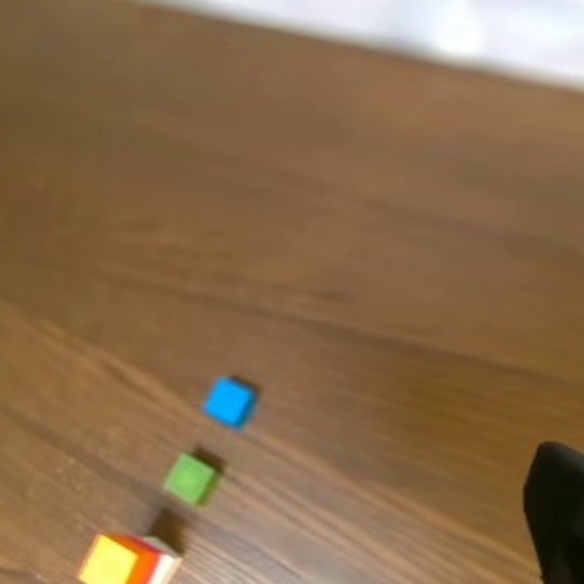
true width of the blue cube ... 1.4 inches
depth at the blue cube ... 15.2 inches
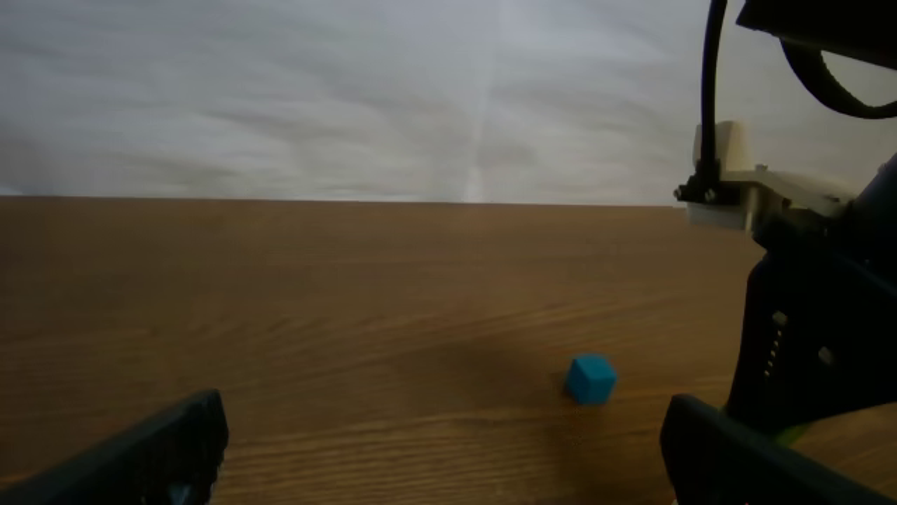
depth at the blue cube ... 13.8 inches
